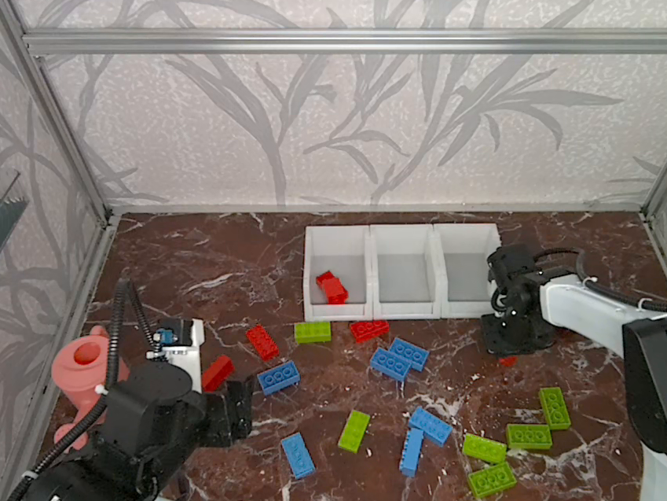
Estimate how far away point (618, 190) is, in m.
1.251
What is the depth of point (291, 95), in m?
1.068
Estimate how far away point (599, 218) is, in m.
1.227
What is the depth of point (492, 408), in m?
0.949
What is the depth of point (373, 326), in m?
1.025
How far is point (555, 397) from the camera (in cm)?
93.8
